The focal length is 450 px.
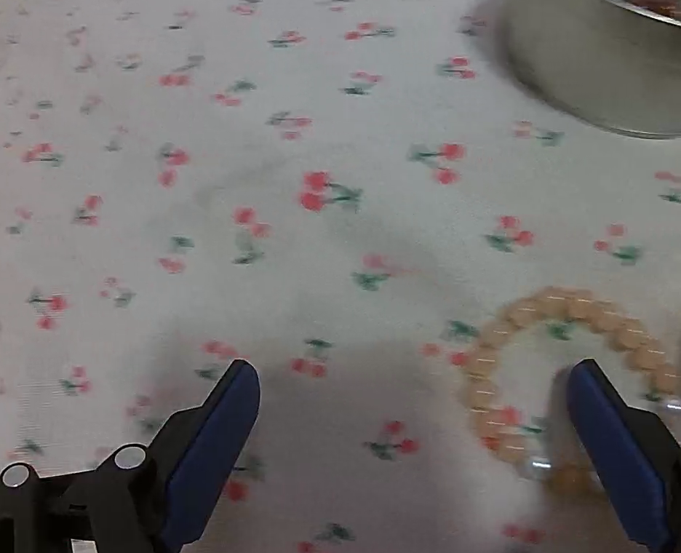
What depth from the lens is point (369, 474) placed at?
0.109 m

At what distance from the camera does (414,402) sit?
0.374 ft

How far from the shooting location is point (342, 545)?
0.102 metres

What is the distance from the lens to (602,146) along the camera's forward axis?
123 millimetres

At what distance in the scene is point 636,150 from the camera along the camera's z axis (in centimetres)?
12.0

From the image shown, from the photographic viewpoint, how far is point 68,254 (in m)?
0.157

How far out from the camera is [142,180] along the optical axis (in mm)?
158

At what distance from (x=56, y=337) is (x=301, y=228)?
0.105 metres

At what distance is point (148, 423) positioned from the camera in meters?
0.129

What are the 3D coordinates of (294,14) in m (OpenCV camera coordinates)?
(-0.023, -0.111, 0.169)

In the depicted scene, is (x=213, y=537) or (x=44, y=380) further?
(x=44, y=380)

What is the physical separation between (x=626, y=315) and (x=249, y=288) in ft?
0.363

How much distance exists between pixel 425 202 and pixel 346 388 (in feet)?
0.191

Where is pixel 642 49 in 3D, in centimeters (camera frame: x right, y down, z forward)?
(8.5, -6.6, 9.5)

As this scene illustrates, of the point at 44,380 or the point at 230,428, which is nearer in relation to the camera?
the point at 230,428

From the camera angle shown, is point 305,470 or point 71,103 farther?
point 71,103

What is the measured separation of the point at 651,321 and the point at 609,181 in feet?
0.151
